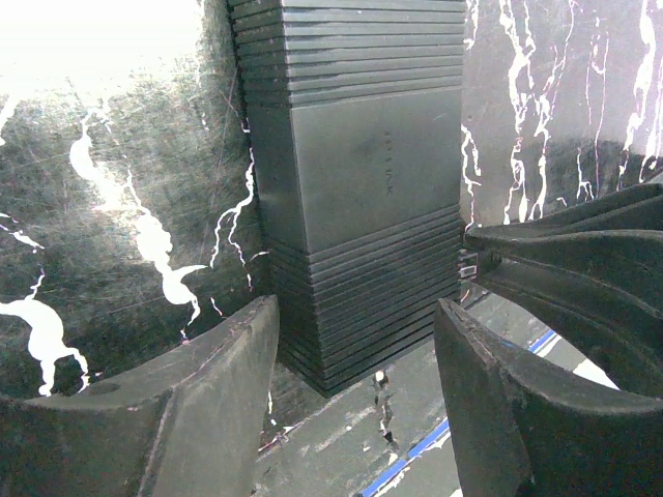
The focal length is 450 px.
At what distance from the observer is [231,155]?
132 mm

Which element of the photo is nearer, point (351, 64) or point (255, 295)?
point (351, 64)

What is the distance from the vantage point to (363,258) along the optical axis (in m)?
0.137

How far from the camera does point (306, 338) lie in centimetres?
14.1

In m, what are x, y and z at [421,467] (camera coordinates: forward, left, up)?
(0.234, -0.048, -0.117)

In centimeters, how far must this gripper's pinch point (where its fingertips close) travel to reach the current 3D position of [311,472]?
9.0

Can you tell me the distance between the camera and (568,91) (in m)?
0.228

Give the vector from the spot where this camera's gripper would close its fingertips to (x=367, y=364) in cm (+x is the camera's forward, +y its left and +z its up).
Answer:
(0.2, -0.5, -2.0)

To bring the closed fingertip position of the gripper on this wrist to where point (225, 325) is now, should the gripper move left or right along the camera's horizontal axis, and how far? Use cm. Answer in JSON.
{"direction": "left", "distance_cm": 3.4}

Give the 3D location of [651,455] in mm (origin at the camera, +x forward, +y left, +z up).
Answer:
(42, -32, -21)

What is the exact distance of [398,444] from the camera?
0.730 ft

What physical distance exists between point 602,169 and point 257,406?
0.263 meters

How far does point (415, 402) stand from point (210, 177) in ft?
0.514

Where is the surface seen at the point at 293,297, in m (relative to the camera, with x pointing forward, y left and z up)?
(0.140, 0.011, -0.015)

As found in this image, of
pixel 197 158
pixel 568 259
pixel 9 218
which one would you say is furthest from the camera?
pixel 568 259

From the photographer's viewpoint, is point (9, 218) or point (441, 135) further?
point (441, 135)

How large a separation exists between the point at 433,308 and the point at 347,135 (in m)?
0.074

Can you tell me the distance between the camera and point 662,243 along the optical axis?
0.106 meters

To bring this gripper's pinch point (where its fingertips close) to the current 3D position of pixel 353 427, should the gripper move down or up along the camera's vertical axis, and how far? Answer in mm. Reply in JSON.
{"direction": "down", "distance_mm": 61}

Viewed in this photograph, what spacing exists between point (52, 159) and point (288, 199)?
0.056 meters

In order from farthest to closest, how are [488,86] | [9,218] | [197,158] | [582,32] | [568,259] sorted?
[582,32] > [488,86] > [568,259] > [197,158] > [9,218]

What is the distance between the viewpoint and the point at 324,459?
0.195m

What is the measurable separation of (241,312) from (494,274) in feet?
0.368

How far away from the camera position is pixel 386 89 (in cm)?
12.4

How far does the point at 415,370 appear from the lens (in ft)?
0.713

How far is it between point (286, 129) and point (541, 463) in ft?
0.297
